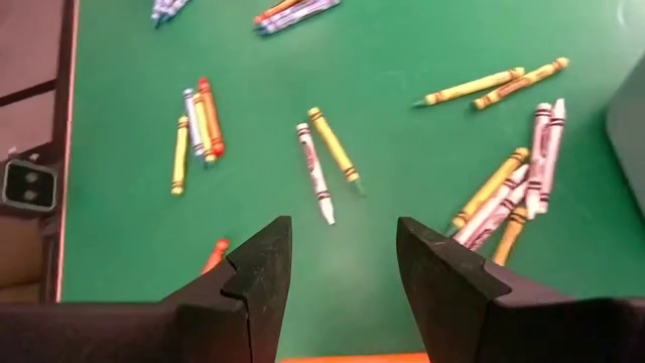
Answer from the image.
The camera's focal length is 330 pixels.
For the yellow crayon at pixel (547, 70) versus the yellow-wrapped crayon at pixel (182, 127) in the camera frame, the vertical direction is up.
If the yellow crayon at pixel (547, 70) were picked up and set down at the yellow-wrapped crayon at pixel (182, 127), it would have traveled across the image to the left.
